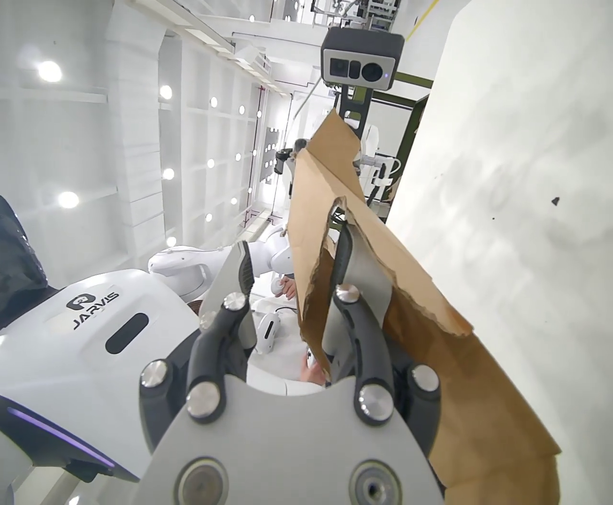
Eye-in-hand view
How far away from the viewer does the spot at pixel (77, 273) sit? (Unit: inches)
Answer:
132.4 in
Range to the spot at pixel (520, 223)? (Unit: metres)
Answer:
0.231 m
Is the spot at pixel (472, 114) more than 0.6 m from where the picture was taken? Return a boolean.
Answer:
False
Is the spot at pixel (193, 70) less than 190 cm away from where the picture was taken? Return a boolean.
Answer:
False
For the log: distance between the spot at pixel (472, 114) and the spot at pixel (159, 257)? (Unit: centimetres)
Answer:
67.9 cm
